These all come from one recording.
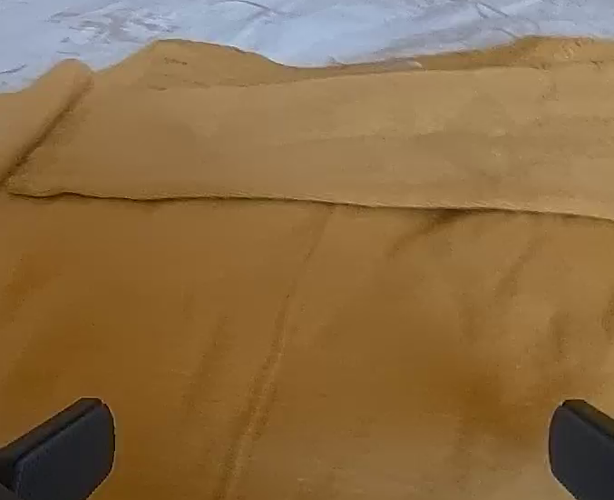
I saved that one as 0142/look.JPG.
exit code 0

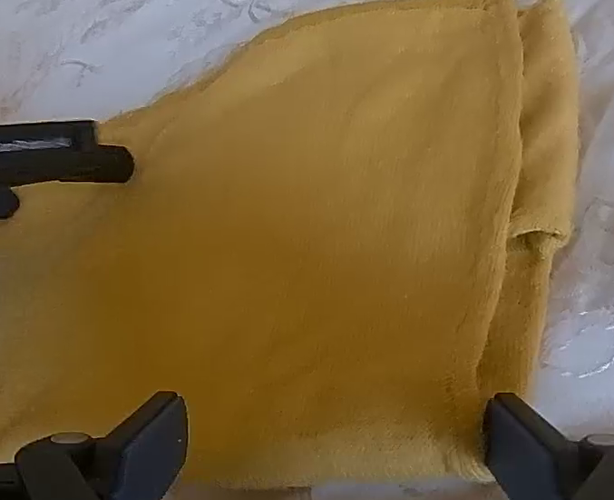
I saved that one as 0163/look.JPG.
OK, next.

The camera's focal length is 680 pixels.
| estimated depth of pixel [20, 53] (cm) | 59.2 |
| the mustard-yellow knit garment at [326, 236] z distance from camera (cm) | 21.6 |
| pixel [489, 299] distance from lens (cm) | 17.0 |
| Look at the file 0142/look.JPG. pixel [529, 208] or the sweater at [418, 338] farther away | pixel [529, 208] |
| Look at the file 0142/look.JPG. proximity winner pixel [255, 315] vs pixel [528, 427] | pixel [528, 427] |
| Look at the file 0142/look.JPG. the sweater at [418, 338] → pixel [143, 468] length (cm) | 8.7 |
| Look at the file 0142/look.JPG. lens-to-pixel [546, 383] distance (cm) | 17.3 |
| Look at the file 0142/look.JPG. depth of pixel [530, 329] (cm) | 18.9 |
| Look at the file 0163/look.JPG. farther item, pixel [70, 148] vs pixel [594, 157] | pixel [70, 148] |
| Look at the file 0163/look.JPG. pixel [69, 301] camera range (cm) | 25.9 |
